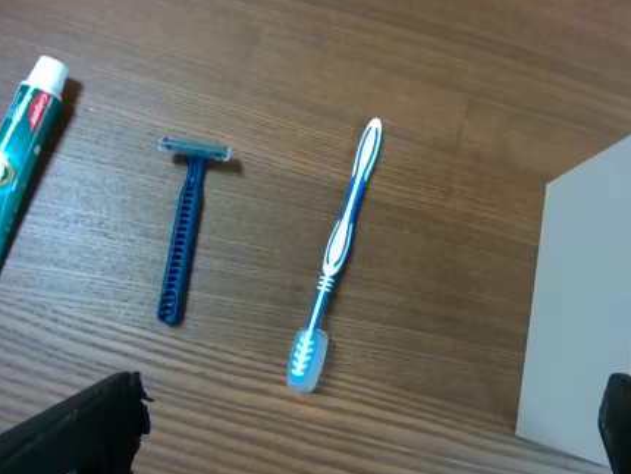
Is it the white cap or the blue plastic razor seen at (200,153) that's closer to the gripper fingers?
the blue plastic razor
tool tip to the blue-and-white toothbrush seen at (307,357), distance please
(in centimeters)
18.8cm
